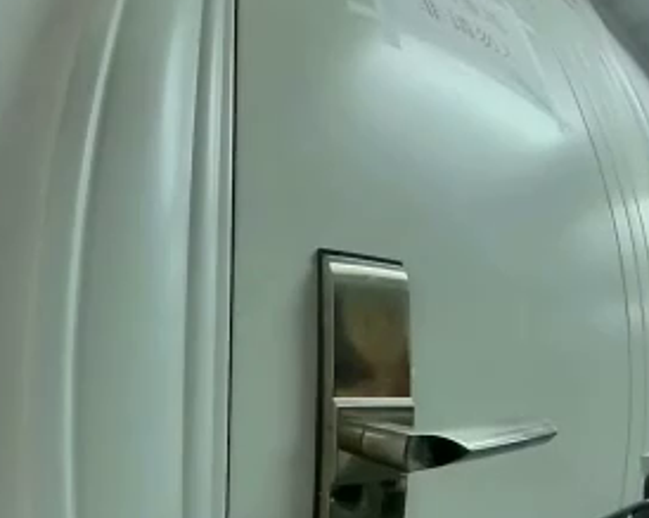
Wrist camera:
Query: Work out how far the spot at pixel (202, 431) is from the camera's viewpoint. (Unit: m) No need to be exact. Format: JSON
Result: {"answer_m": 0.18}
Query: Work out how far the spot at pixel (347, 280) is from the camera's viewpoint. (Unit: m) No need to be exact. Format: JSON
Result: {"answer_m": 0.25}
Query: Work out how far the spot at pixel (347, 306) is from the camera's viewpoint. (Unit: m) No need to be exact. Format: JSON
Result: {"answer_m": 0.24}
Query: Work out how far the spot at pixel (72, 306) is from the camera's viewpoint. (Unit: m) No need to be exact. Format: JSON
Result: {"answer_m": 0.15}
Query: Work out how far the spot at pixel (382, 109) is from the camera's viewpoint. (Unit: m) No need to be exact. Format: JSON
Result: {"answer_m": 0.33}
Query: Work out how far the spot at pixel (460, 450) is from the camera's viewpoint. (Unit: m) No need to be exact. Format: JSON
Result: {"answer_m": 0.17}
